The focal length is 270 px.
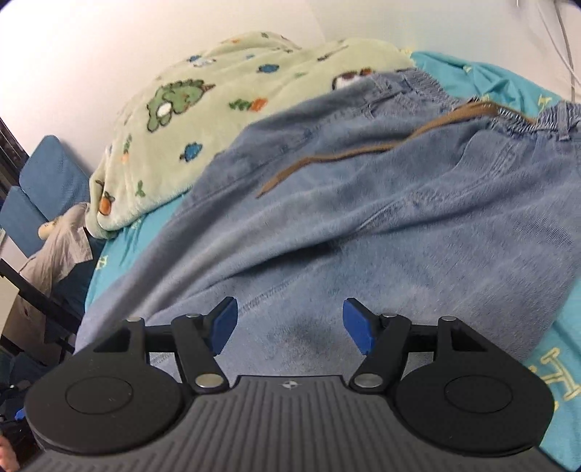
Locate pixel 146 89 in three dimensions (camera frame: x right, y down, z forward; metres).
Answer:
(-0.439, -0.444, 0.656)

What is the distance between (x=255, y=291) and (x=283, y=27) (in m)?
1.154

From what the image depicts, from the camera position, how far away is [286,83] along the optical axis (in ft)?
1.633

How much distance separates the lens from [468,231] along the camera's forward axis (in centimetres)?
17.8

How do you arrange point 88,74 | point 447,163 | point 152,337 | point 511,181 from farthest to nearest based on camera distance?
point 88,74
point 447,163
point 511,181
point 152,337

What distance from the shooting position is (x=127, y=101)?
0.891 metres

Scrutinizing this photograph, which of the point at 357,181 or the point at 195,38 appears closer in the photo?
the point at 357,181

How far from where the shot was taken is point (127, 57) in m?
0.798

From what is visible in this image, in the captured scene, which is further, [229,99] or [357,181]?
[229,99]

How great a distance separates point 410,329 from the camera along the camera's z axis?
83 mm

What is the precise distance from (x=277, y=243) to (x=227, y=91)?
45.2 cm

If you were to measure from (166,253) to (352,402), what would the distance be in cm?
35.1

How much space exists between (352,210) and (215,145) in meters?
0.359

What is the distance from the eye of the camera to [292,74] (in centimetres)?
51.2

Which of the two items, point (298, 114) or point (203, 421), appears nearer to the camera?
point (203, 421)

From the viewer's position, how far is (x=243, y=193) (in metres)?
0.375

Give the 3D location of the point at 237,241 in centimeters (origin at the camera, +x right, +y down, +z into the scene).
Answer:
(-5.7, 0.6, 28.6)

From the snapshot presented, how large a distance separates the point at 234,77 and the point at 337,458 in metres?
0.691

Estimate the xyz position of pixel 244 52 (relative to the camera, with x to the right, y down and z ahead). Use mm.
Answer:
(-142, -558, 686)

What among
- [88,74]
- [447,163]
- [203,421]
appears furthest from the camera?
[88,74]

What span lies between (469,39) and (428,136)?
0.432 m

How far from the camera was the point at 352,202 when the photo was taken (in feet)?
0.848

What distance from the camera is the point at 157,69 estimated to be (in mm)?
875
